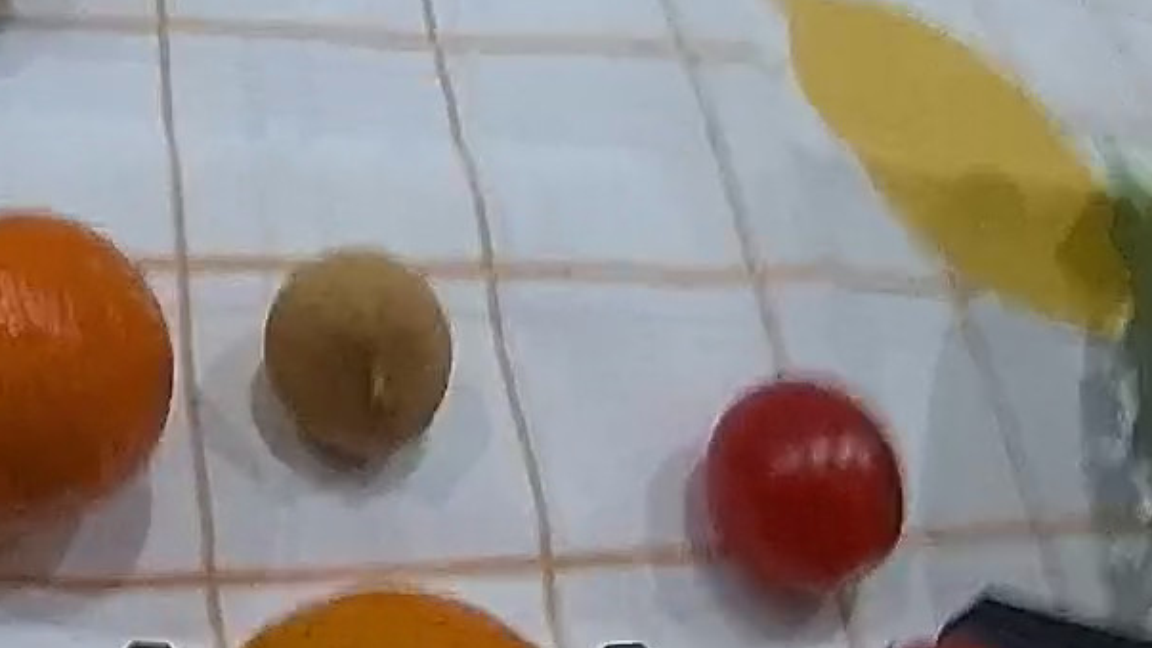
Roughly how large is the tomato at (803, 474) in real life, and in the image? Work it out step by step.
Real size ≈ 3.1 cm
Edge pixels: (803, 379), (803, 595)
Size in pixels = 595 − 379 = 216 px
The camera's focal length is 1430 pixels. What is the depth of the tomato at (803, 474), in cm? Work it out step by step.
Depth = focal length × real size ÷ size in pixels = 1430 × 3.1 ÷ 216 = 20.5 cm
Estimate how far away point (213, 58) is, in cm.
23.1
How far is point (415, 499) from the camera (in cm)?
19.9
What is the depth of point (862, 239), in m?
0.25
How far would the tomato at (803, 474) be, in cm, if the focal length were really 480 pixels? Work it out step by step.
Depth = focal length × real size ÷ size in pixels = 480 × 3.1 ÷ 216 = 6.9 cm
